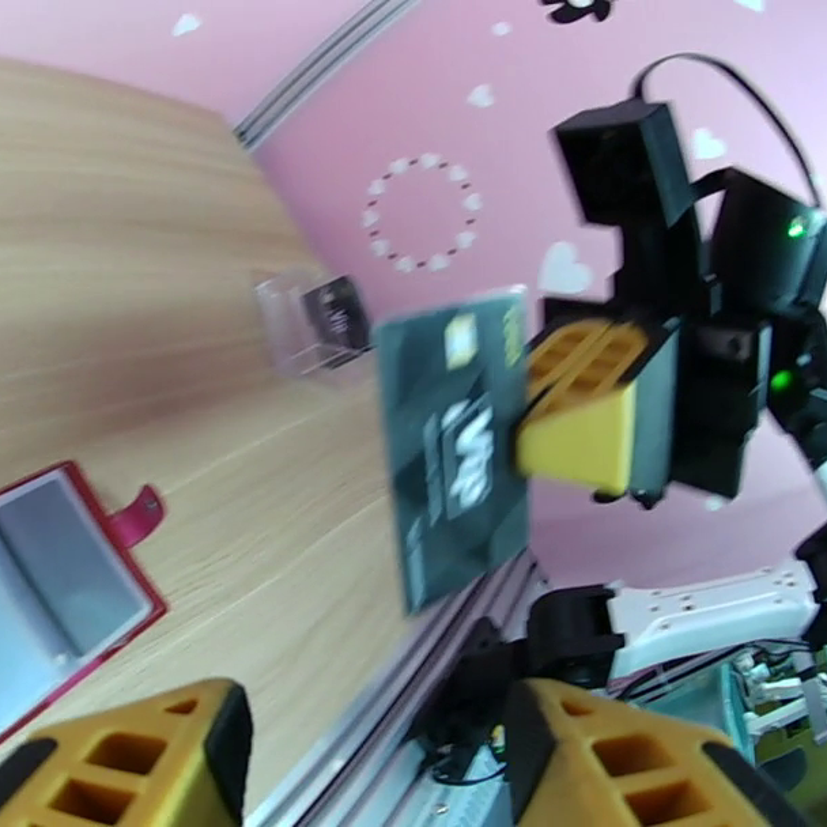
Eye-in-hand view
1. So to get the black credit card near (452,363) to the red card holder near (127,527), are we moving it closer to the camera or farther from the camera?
farther
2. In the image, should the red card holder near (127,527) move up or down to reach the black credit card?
up
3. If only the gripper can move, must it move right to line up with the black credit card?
yep
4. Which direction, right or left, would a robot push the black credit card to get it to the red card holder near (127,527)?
left
